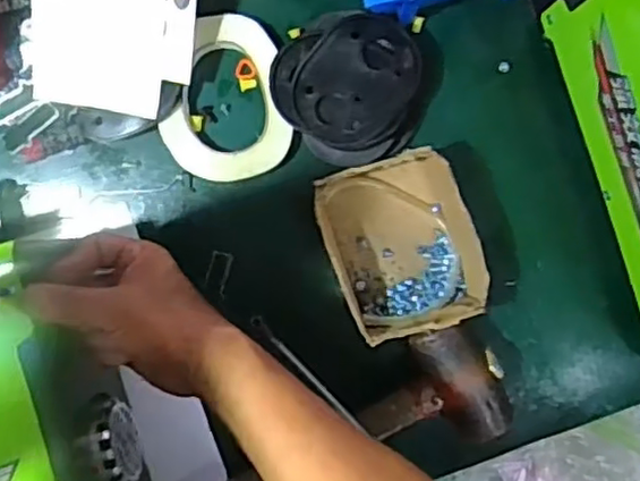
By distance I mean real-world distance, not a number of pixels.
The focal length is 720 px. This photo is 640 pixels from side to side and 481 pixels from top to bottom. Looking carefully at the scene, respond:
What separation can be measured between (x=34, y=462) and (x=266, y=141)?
28.7 cm

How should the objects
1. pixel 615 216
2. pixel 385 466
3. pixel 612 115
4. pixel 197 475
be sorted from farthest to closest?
pixel 197 475 > pixel 615 216 > pixel 612 115 > pixel 385 466

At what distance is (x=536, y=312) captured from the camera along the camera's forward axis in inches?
23.16

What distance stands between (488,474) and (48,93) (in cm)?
81.8

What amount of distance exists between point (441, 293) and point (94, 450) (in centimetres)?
28.6

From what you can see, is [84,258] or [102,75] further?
[102,75]

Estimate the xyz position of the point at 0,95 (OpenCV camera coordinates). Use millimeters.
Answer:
(-256, -116, 592)

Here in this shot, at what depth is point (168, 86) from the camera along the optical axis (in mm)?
571

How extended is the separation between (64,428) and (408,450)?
0.890 feet

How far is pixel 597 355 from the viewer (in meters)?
0.59

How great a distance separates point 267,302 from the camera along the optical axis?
0.60m

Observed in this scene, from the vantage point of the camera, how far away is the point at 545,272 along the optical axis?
1.950 feet

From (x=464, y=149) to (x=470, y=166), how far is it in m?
0.01

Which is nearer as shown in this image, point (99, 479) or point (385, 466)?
point (385, 466)

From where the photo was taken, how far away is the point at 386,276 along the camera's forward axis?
59.2 centimetres

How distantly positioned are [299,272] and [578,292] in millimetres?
233

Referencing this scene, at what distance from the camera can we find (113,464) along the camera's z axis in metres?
0.50

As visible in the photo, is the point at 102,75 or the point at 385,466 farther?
the point at 102,75

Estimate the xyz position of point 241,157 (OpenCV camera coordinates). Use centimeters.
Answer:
(-6.3, -6.8, 59.0)

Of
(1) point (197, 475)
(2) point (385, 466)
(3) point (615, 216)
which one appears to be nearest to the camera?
(2) point (385, 466)

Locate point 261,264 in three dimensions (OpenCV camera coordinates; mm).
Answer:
(-48, 20, 599)

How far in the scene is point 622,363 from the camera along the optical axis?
593mm

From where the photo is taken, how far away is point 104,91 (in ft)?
1.89
